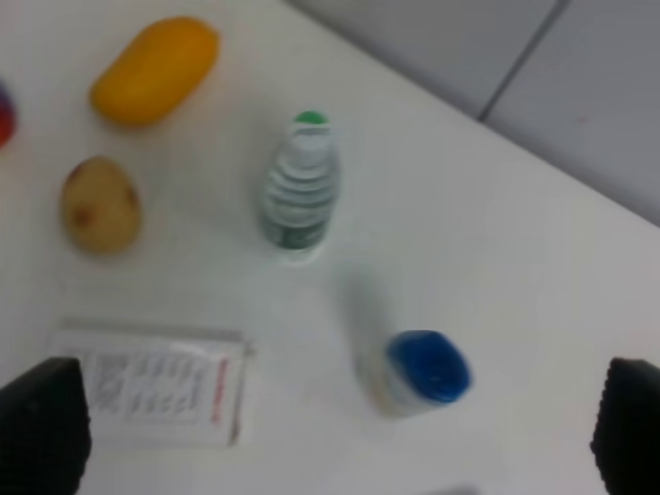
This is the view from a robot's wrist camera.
Estimate the potato at (99,201)'s real width, not how big it looks in the image. Answer in a sentence. -> The potato at (99,201) is roughly 62 millimetres across.
Report the depth value at the potato at (99,201). Answer in a sentence. -> Seen from the camera, the potato at (99,201) lies at a depth of 492 millimetres.
